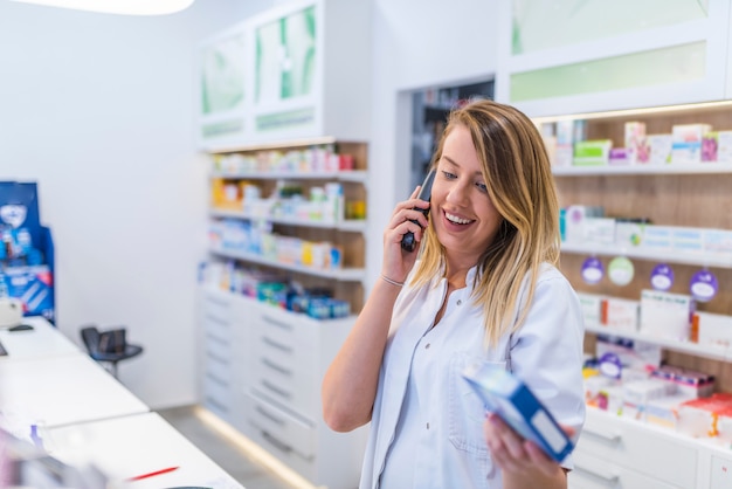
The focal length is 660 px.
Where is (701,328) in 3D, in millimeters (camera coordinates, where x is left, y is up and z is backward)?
(-1250, -312, -2461)

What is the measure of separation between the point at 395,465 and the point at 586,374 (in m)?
1.59

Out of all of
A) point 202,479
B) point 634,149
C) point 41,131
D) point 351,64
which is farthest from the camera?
point 41,131

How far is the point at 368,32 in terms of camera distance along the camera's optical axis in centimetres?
391

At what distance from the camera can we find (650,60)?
2346mm

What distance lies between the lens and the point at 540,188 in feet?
4.62

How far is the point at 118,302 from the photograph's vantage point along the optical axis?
5.04 metres

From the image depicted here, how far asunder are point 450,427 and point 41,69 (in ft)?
14.1

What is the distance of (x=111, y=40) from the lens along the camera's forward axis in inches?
190

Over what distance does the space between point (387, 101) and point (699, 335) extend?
2116 millimetres

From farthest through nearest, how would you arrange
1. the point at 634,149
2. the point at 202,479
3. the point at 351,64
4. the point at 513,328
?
the point at 351,64
the point at 634,149
the point at 202,479
the point at 513,328

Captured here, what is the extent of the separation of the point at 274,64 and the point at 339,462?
8.29ft

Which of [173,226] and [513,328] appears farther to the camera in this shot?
[173,226]

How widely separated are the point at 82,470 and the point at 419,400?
71 centimetres

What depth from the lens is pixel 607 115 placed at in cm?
266

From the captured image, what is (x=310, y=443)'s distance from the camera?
12.6 feet

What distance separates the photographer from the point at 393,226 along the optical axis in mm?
1602

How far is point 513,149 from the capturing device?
138 centimetres

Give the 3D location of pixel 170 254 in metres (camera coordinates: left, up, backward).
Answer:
(1.56, -0.08, -5.24)

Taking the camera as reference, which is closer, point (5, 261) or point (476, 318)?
point (476, 318)

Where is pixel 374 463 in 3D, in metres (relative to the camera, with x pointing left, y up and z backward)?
(-0.02, -0.52, -1.55)

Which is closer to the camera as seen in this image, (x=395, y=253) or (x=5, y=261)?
(x=395, y=253)

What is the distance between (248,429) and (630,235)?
9.71 feet
